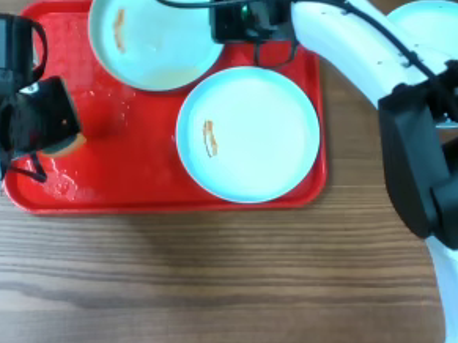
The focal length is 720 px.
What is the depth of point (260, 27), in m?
0.82
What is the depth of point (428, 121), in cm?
53.2
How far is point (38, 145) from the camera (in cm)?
75.1
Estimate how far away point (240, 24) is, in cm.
85.2
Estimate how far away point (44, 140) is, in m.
0.75
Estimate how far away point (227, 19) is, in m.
0.86
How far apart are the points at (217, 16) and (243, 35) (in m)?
0.04
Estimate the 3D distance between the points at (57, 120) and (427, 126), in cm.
38.9
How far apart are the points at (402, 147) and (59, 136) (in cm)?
37.1
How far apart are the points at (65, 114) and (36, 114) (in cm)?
5.4
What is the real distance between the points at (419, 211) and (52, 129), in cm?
38.6
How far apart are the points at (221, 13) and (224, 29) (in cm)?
1.9
